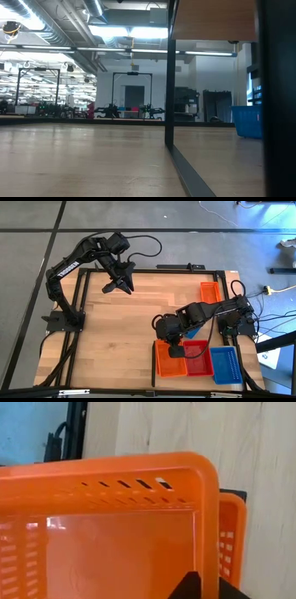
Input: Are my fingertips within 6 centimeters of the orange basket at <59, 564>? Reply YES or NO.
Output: NO.
